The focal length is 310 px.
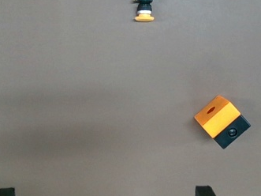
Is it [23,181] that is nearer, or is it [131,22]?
[131,22]

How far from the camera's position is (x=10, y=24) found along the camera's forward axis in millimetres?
620

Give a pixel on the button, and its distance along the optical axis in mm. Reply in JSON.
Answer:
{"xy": [222, 121], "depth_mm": 588}

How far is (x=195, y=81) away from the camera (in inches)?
25.50

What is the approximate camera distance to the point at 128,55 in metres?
0.64

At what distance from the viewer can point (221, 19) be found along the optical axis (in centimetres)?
62.2

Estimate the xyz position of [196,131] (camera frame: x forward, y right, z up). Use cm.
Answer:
(67.0, 14.3, -7.2)

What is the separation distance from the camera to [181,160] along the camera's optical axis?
683 mm

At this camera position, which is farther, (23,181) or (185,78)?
(23,181)

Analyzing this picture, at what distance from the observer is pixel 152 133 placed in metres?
0.67

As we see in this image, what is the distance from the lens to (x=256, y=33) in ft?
2.06

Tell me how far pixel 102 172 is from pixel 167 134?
6.61 inches

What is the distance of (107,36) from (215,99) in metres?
0.26

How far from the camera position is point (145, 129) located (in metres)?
0.67

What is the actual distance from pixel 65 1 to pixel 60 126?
266 mm

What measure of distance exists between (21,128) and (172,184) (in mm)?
358

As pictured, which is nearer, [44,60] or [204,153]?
[44,60]

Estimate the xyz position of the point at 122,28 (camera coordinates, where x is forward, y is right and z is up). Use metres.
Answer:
(0.625, -0.018, 0.143)
